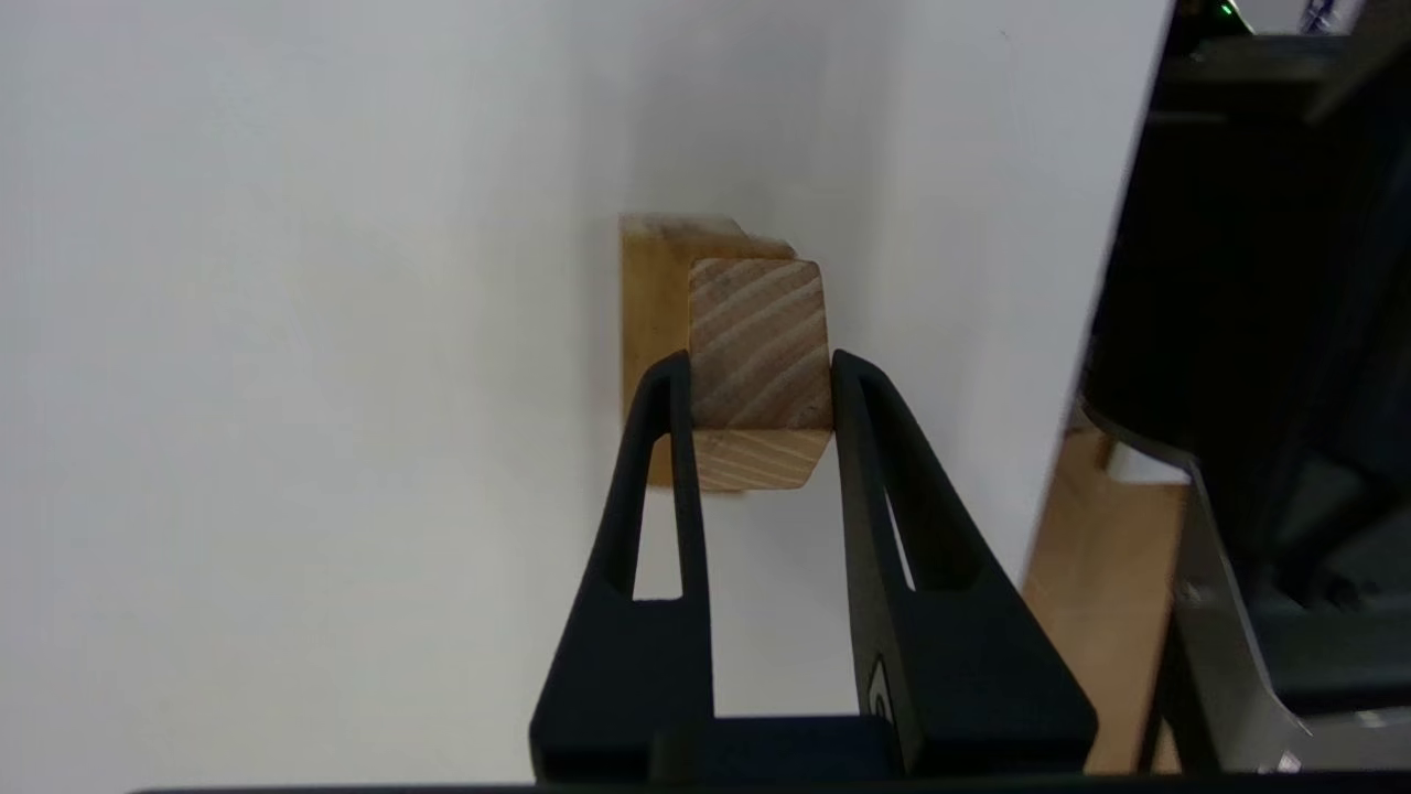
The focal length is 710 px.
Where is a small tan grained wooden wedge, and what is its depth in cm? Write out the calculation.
Location: (758, 347)
Opposite edges: (691, 377), (831, 368)
Apparent span = sqrt((831 - 691)^2 + (377 - 368)^2) = 140 px
Actual span: about 2.4 cm
Depth = focal length * actual span / apparent span = 710 * 2.4 / 140 = 12.2 cm
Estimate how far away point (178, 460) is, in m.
0.19
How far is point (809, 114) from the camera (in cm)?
17.8
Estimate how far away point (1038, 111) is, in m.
0.19
